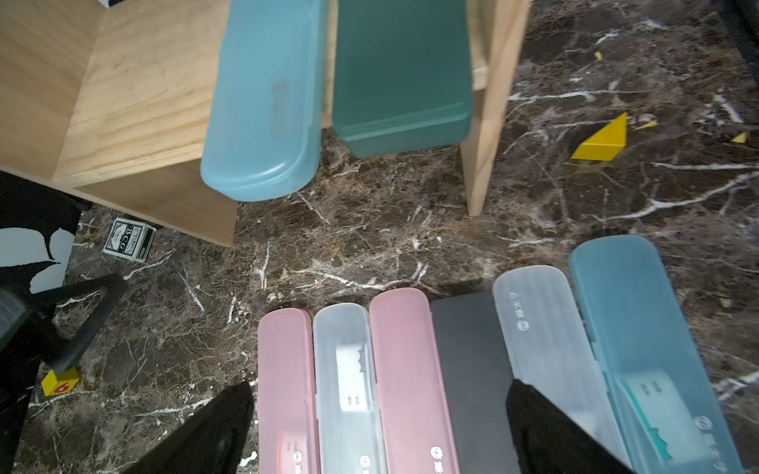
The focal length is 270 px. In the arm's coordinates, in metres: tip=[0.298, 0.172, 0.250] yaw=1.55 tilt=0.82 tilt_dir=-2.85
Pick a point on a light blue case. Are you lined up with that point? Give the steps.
Light blue case: pixel (259, 162)
Where the gripper would land, going straight down: (438, 353)
Error right in the image ≈ -0.071 m
Error up in the image ≈ 0.105 m
Image right, in the arm's axes = (cos(yaw), sin(yaw)) = (cos(1.55), sin(1.55)) = (0.021, 1.000)
Image up, in the arm's axes = (-sin(yaw), cos(yaw)) = (-1.000, 0.021)
Move = error right × image right + error up × image up = -0.071 × (0.021, 1.000) + 0.105 × (-1.000, 0.021) = (-0.106, -0.069) m
Goal = tip + move = (0.298, 0.172) + (-0.106, -0.069) = (0.192, 0.103) m
Length of the move = √((-0.106)² + (-0.069)²) = 0.126 m
Lined up (within 0.02 m)? 0.126 ≥ 0.02, so no
